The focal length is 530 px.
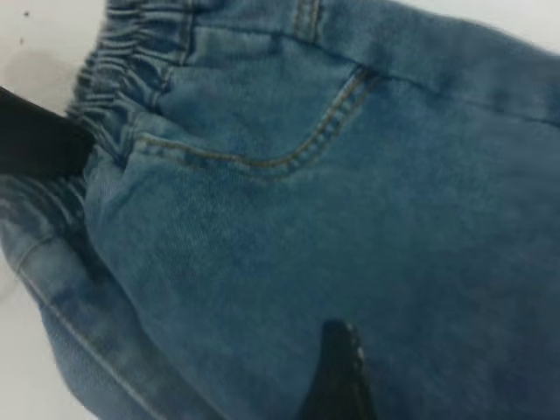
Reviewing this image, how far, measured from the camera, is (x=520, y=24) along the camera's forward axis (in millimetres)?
268

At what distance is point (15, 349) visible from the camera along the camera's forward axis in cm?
25.9

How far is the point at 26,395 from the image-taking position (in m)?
0.25

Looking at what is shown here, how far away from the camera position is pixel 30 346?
257mm

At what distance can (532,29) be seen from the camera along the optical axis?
266 millimetres
